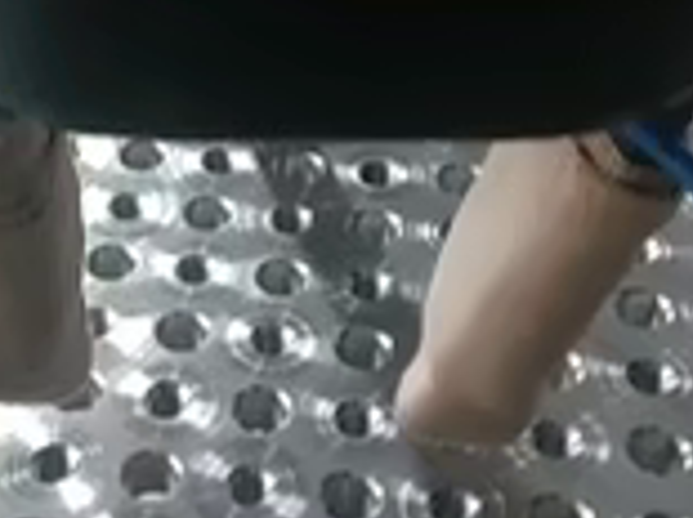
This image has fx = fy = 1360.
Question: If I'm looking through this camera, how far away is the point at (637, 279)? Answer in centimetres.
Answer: Around 22.5 cm

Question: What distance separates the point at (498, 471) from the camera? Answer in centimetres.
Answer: Around 19.5 cm

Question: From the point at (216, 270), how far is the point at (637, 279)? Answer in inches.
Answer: Around 2.7 in

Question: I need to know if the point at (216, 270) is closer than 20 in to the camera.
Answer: Yes

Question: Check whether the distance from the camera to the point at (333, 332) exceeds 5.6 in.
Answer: Yes

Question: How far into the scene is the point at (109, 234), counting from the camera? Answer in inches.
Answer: Around 8.9 in

